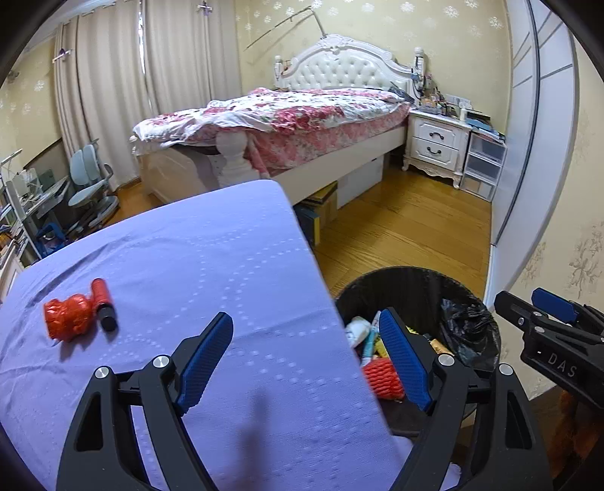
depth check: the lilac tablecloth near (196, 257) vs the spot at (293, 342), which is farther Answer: the lilac tablecloth near (196, 257)
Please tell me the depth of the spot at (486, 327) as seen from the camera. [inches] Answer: 10.2 in
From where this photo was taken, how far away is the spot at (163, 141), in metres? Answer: 0.876 m
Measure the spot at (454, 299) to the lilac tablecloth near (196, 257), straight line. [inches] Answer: 15.4 in
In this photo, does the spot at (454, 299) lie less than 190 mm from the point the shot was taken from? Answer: no
